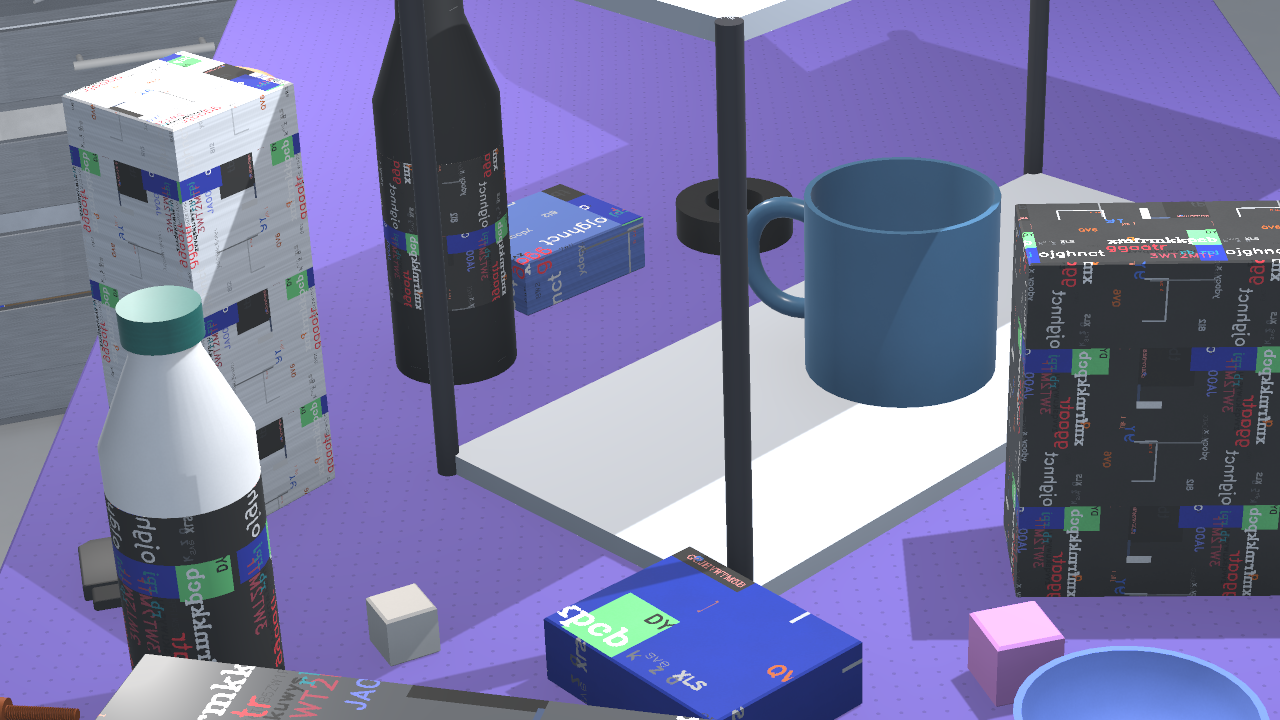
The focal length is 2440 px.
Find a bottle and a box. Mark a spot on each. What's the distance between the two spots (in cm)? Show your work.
Bottle: at (185, 494), depth ≈ 86.4 cm
Box: at (214, 229), depth ≈ 100.3 cm
Gap in the image plane ≈ 10.2 cm
Depth gap = 100.3 - 86.4 = 13.9 cm
Total distance = √(gap in the image plane² + depth gap²) = √(10.2² + 13.9²) = 17.2 cm
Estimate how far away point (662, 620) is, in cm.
93.5
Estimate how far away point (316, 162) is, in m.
1.442
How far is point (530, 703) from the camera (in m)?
0.826
